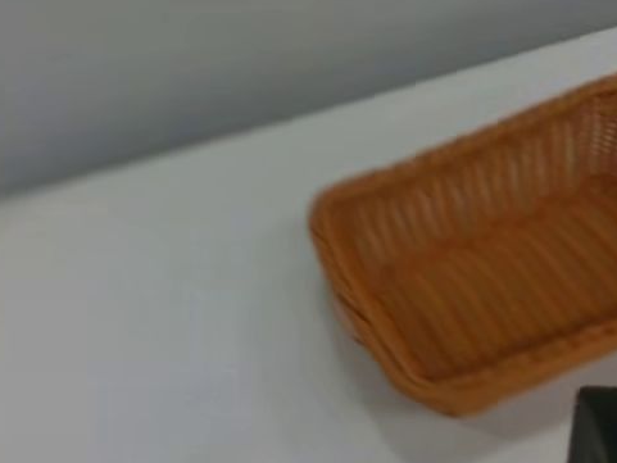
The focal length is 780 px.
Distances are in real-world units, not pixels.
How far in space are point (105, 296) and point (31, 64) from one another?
0.195 m

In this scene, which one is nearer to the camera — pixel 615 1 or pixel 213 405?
pixel 213 405

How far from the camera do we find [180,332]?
57.3cm

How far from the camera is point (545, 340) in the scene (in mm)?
503

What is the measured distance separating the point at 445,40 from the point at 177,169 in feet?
0.916

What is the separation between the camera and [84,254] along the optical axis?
0.636 meters

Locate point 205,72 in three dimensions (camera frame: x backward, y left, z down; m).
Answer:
(-0.695, 0.088, -0.138)

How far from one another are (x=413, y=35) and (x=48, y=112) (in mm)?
328

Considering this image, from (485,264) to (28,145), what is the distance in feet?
1.325

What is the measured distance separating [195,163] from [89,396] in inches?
8.91

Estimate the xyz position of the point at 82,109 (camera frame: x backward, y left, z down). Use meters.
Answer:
(-0.684, 0.191, -0.103)

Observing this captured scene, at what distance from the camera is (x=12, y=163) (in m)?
0.702

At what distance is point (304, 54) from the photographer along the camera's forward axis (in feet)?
2.333

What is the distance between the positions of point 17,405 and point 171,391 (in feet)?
0.357

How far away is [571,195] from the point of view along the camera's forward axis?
1.874 feet

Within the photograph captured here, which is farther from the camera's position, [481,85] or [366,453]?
[481,85]

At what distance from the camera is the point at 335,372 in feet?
1.739

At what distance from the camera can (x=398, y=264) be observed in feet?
1.830

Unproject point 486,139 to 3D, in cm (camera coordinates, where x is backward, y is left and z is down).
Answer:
(-52.8, -12.0, -6.2)

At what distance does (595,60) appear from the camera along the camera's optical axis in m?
0.685
